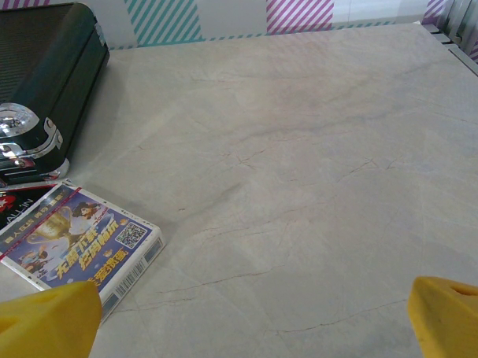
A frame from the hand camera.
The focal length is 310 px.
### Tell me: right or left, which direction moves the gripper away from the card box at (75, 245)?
Right.

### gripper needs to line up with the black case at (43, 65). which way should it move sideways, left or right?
Left.

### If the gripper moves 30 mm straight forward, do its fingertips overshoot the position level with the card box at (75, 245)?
No.

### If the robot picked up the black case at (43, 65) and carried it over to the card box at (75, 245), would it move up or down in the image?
Down.

